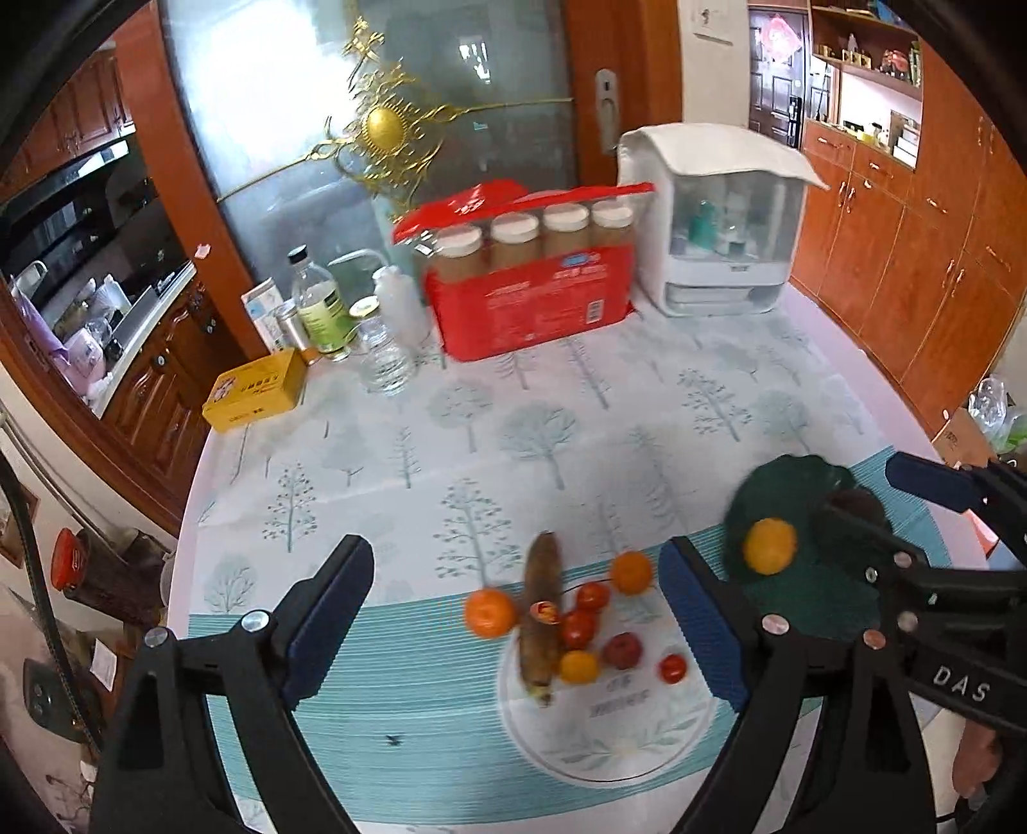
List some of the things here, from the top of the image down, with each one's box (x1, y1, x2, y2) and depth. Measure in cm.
1. red plastic-wrapped package: [393, 180, 653, 361], 44.0 cm
2. clear glass jar: [591, 199, 634, 246], 43.5 cm
3. clear glass jar: [542, 203, 590, 258], 42.6 cm
4. clear glass jar: [490, 212, 542, 271], 42.5 cm
5. clear glass jar: [432, 225, 488, 284], 41.3 cm
6. green labeled bottle: [288, 246, 355, 361], 52.7 cm
7. clear glass jar: [349, 296, 415, 395], 53.2 cm
8. yellow cardboard box: [202, 349, 307, 432], 52.5 cm
9. dark green plate: [723, 455, 887, 640], 28.8 cm
10. orange fruit: [743, 518, 797, 575], 29.3 cm
11. orange fruit: [610, 551, 652, 595], 32.0 cm
12. red tomato: [576, 581, 610, 611], 32.2 cm
13. orange fruit: [463, 588, 518, 638], 31.0 cm
14. red tomato: [560, 610, 598, 650], 30.3 cm
15. red tomato: [602, 633, 643, 670], 28.3 cm
16. orange fruit: [559, 650, 600, 685], 28.0 cm
17. red tomato: [658, 654, 687, 685], 26.9 cm

